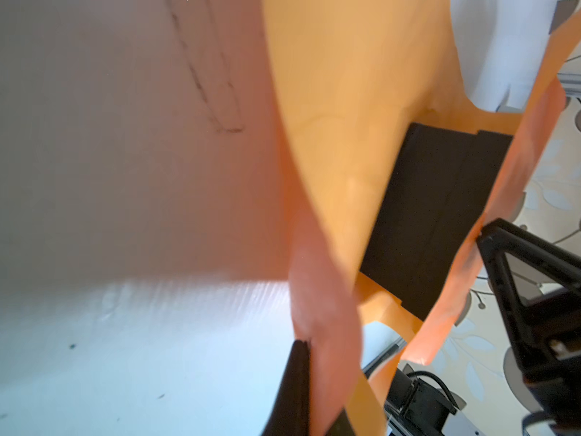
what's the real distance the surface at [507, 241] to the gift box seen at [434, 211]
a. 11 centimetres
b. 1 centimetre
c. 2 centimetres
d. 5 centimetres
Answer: d
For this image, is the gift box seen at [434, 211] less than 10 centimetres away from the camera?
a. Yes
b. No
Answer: b
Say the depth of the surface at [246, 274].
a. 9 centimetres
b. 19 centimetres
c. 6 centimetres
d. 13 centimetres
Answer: d
